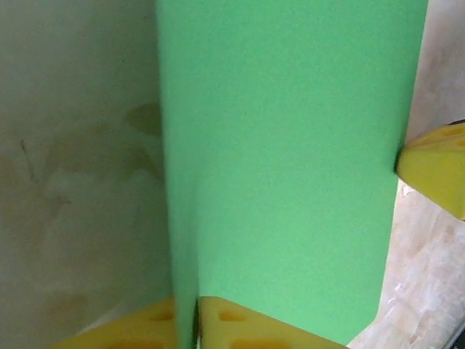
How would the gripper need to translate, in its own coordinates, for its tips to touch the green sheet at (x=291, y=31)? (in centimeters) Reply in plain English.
To get to the green sheet at (x=291, y=31): 2.9 cm to the right, 5.9 cm up and 5.8 cm forward.

